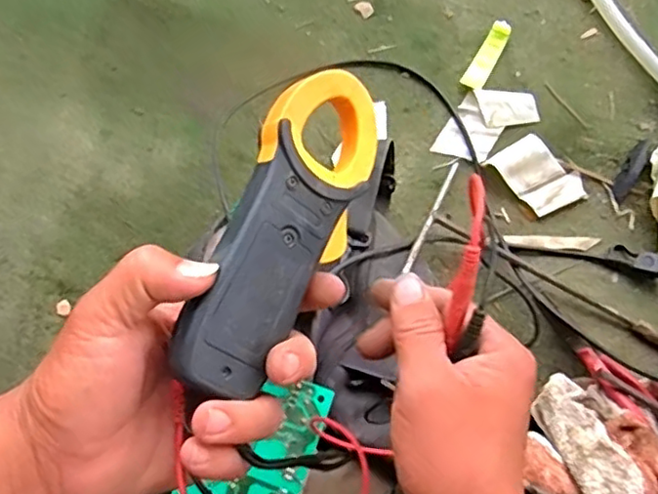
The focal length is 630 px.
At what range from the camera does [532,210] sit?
0.69 metres

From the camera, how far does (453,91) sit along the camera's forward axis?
0.73 meters

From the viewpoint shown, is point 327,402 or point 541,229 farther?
point 541,229

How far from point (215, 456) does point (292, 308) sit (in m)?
0.08

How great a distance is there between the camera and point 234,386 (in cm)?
29.4

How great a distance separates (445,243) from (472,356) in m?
0.36

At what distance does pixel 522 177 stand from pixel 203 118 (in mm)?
361

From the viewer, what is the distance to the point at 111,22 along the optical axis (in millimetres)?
757

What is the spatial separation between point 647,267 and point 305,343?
484 mm

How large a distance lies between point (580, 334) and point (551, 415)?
0.12 metres

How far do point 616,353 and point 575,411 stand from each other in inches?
5.02

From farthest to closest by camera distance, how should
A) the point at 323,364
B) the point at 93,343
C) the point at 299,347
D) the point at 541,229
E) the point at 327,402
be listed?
the point at 541,229, the point at 323,364, the point at 327,402, the point at 299,347, the point at 93,343

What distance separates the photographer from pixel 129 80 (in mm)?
741

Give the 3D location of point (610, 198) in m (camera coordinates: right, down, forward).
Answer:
(0.309, -0.053, 0.696)

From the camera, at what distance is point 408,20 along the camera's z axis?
2.494ft

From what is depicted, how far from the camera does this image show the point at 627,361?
2.081ft

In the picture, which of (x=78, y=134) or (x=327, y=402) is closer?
(x=327, y=402)

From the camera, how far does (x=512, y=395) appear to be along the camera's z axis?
0.984ft

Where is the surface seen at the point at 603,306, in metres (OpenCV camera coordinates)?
(0.281, 0.060, 0.649)

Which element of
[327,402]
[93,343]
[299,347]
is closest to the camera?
[93,343]

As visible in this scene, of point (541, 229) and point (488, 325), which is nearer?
point (488, 325)

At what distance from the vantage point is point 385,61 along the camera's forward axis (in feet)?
2.45

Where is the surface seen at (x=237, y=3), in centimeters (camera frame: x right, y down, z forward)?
(-11.0, -29.2, 76.0)
